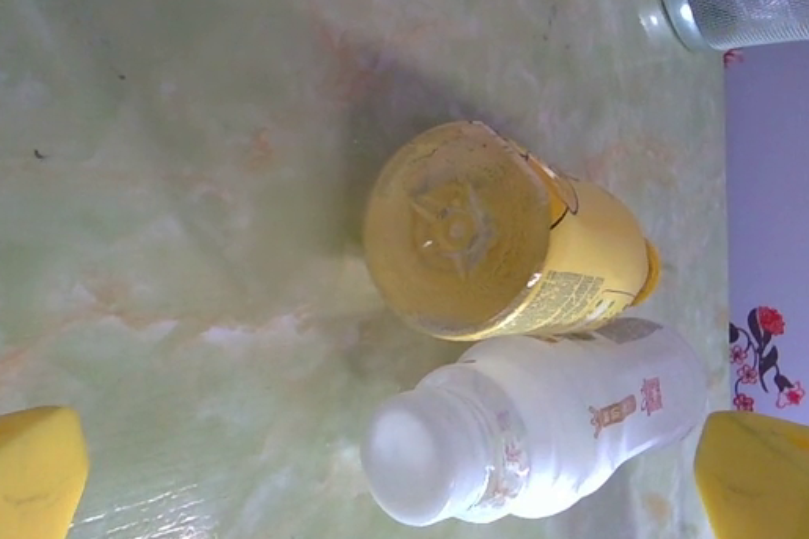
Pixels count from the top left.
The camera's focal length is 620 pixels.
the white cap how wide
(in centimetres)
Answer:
4.1 cm, roughly.
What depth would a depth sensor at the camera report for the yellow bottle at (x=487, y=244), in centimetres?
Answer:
About 18.1 cm.
